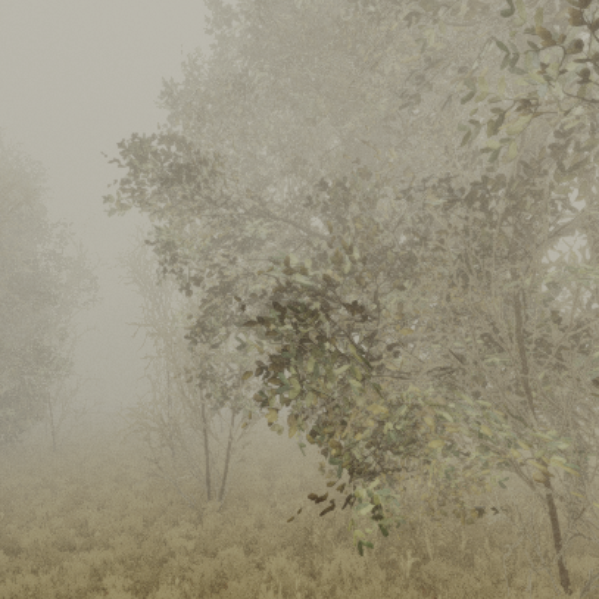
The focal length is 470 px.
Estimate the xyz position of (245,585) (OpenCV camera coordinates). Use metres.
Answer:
(-0.82, 4.21, 6.63)

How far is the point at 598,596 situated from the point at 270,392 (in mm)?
5037

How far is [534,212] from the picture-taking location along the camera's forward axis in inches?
266

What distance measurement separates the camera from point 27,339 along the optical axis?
20.1 meters

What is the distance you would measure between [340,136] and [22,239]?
1843 centimetres

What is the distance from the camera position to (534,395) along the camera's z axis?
7.68 metres

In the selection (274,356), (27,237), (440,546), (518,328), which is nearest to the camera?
(274,356)

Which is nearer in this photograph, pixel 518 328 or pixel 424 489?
pixel 518 328

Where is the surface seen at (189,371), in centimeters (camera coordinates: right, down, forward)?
(-249, 162, 1019)

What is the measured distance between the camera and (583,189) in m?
6.76

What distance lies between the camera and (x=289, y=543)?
8.85 m

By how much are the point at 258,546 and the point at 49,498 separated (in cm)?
832

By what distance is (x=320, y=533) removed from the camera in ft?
26.9

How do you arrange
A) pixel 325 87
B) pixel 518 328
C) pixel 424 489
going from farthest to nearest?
pixel 325 87 > pixel 424 489 > pixel 518 328

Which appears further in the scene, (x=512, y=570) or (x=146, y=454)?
(x=146, y=454)

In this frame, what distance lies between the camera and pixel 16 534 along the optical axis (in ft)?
32.3

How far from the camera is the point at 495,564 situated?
7.28 meters

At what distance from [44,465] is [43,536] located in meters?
9.17

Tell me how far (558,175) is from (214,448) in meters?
16.6

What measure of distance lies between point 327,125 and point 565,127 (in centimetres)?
711

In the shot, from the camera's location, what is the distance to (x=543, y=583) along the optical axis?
613 centimetres

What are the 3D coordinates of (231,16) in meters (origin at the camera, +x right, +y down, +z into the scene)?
(-1.70, -6.73, 11.61)
